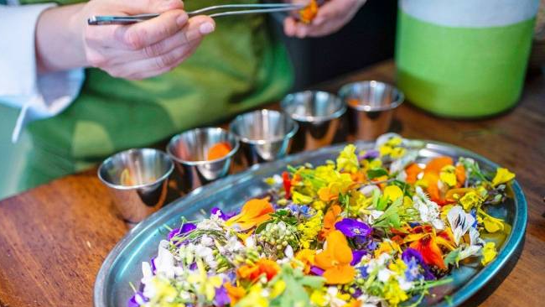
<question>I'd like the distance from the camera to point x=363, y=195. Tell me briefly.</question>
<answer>Somewhere near 65.9 centimetres.</answer>
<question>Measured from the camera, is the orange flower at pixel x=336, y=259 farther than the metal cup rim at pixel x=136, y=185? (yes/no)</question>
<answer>No.</answer>
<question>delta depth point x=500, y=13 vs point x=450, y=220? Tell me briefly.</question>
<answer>12.1 centimetres.</answer>
